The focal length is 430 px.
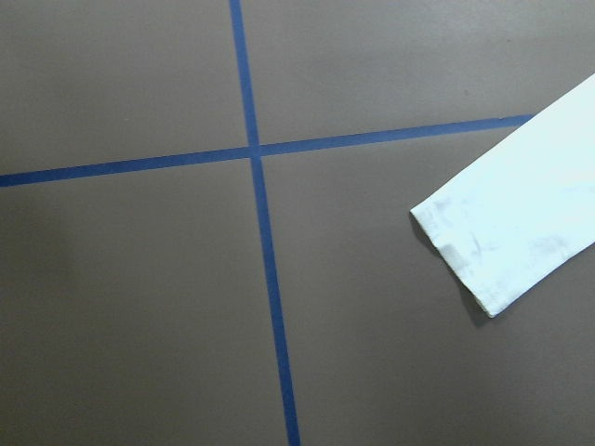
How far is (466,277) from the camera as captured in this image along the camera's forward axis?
0.383m

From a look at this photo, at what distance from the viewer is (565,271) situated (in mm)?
394

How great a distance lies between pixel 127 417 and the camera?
342 mm

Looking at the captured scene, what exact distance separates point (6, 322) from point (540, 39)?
538mm

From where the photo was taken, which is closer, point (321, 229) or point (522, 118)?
point (321, 229)

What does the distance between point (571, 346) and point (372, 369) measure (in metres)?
0.184

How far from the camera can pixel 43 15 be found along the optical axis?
0.368 m

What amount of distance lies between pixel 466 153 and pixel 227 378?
0.289 m

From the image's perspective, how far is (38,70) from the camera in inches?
14.27

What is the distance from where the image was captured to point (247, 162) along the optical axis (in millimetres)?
375

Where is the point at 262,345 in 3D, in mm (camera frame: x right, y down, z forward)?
(-29, 99, 359)

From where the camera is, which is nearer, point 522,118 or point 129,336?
point 129,336

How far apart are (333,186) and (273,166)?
5.5cm

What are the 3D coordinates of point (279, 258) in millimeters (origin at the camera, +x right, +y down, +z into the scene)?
(-16, 28, 369)

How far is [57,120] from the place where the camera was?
360 mm

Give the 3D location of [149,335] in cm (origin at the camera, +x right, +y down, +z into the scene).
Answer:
(-12.0, 8.9, 35.0)

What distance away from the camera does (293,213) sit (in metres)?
0.374

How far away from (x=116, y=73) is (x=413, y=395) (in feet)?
1.225

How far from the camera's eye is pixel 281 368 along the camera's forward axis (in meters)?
0.359

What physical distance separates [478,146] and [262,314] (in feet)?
0.815

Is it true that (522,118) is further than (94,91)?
Yes
